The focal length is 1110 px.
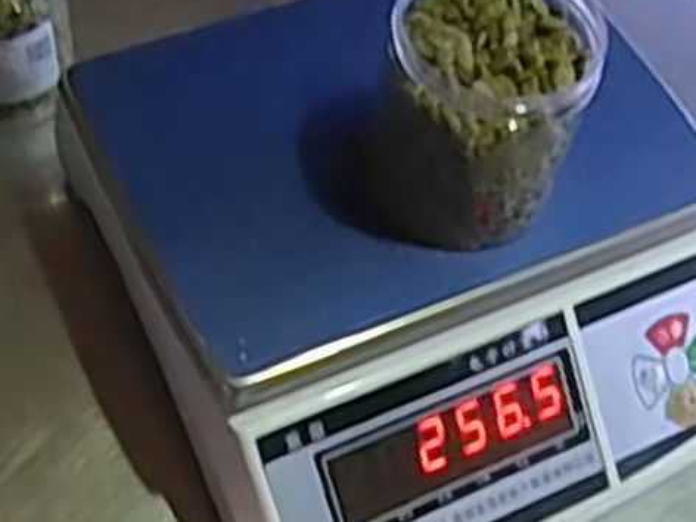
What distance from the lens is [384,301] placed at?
1.568 ft

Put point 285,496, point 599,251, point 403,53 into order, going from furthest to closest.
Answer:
1. point 599,251
2. point 285,496
3. point 403,53

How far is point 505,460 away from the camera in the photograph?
50.8 centimetres

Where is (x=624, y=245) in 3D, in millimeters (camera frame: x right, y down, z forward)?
(128, -7, 520)

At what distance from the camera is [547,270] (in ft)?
1.649

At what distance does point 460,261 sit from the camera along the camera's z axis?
1.600 ft

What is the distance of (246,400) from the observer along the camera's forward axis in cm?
45.5

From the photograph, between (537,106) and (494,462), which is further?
(494,462)

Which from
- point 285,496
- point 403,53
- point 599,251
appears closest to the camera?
point 403,53

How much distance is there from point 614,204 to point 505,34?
0.368ft

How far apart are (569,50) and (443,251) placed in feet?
0.333

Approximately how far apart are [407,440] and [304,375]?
60 mm

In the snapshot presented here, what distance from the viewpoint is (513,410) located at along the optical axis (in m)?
0.508

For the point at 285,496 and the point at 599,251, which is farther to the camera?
the point at 599,251

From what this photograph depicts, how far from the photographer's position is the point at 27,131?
0.652 meters

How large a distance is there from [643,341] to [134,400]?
251 mm

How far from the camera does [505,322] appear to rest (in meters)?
0.498

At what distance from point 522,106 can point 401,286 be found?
0.096m

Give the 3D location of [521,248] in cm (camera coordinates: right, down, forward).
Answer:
(7.7, -0.6, 49.5)

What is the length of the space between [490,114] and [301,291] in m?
0.111

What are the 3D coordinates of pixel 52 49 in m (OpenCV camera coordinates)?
(-0.165, -0.118, 0.606)

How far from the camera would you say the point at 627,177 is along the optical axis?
0.526 meters
